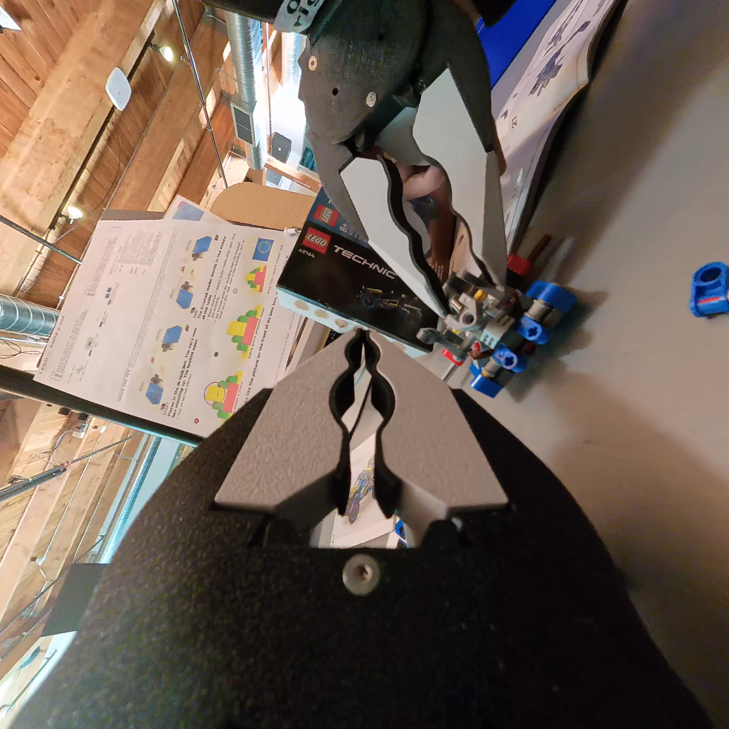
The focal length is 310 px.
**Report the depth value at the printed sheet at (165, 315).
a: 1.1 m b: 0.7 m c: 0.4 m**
c

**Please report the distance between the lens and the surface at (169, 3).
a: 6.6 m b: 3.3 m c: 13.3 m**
b

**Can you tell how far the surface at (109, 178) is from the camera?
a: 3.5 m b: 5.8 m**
a

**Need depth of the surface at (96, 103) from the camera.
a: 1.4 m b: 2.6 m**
b

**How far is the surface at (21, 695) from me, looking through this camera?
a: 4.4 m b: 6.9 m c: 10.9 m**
a

